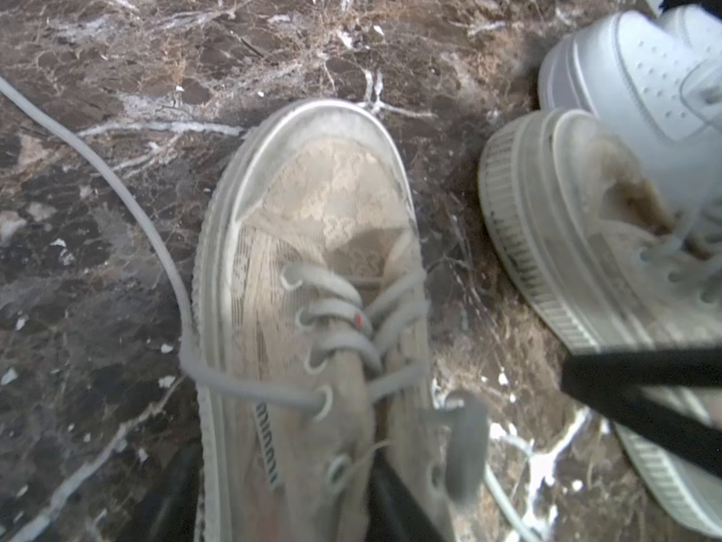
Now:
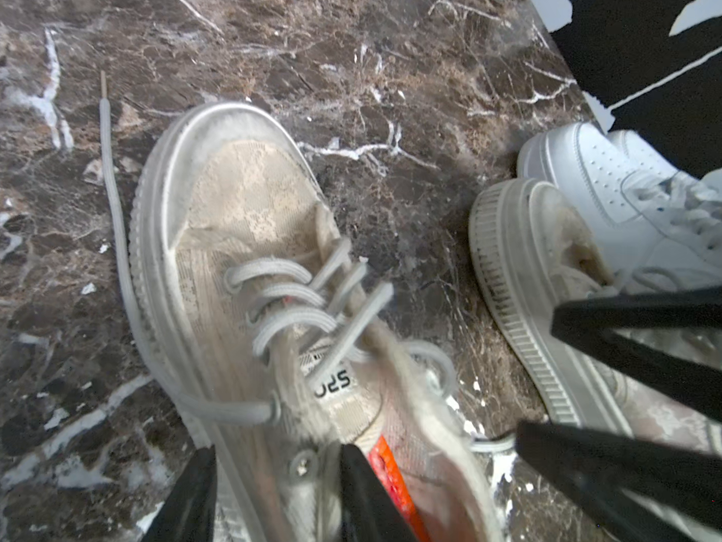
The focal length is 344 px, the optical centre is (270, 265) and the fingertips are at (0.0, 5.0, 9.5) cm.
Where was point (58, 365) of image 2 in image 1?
out of view
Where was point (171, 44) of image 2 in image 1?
[72, 41]
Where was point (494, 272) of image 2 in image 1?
[515, 238]
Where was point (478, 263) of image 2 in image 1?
[494, 228]
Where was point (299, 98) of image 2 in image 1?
[245, 70]
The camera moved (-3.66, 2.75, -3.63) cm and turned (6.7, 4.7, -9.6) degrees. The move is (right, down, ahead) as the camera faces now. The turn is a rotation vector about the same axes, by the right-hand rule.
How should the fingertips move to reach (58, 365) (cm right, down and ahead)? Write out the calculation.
Match in image 1: out of view, so can't triangulate
Estimated depth ≈ 14.4 cm
Right of the camera ≈ -8.9 cm
Down from the camera ≈ 3.9 cm
Offset = (right, down, depth) − fingertips = (-8.9, 3.9, 14.4) − (0.0, 5.0, 9.5) = (-8.9, -1.1, 4.9) cm
Between the fingers? no
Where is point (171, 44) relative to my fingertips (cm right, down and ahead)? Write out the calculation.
Match in image 1: (72, 41)
Lens distortion: small
With the camera's turn undone = (72, 41) rotated by (-6.7, -4.7, 9.6) degrees = (86, 55)
Parallax in x = 86 − 171 = -85 px
Pixels from centre = 86 − 270 = -184 px
Depth = (focal length × move right − pixels from centre × move ahead) / parallax = (344 × (-3.66) − (-184) × (-3.63)) / (-85) = (-1259.04 − 667.92) / (-85) = -1926.96 / (-85) = 22.7 cm
Right of the camera ≈ -6.5 cm
Down from the camera ≈ -13.7 cm
Offset = (right, down, depth) − fingertips = (-6.5, -13.7, 22.7) − (0.0, 5.0, 9.5) = (-6.5, -18.7, 13.2) cm
Between the fingers? no
